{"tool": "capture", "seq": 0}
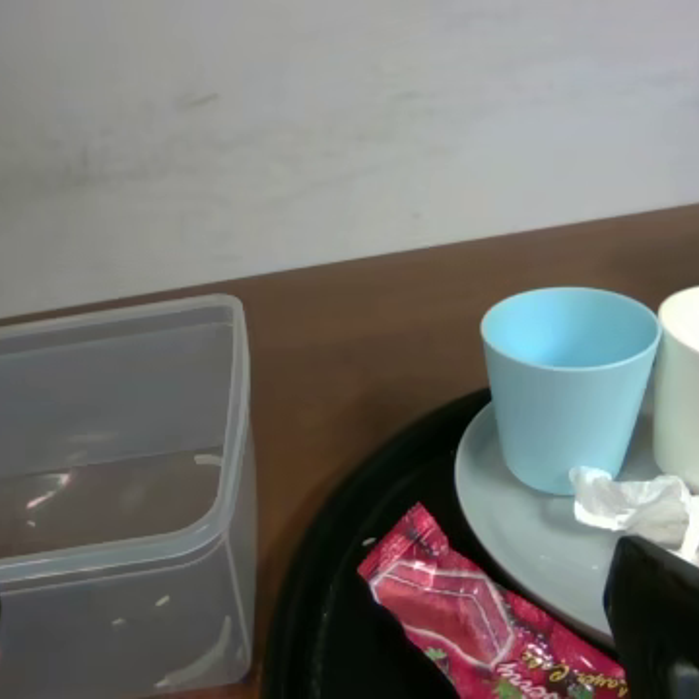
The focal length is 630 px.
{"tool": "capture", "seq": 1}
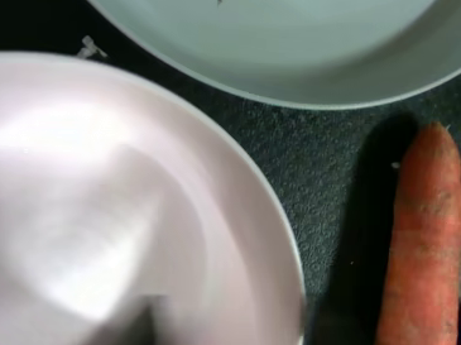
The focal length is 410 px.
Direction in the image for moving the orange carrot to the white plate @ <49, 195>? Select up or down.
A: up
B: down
A
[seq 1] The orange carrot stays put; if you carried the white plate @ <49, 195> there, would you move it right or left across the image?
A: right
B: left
A
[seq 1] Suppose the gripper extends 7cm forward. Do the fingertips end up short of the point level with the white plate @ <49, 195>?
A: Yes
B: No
B
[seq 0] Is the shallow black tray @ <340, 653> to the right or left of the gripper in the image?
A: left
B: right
B
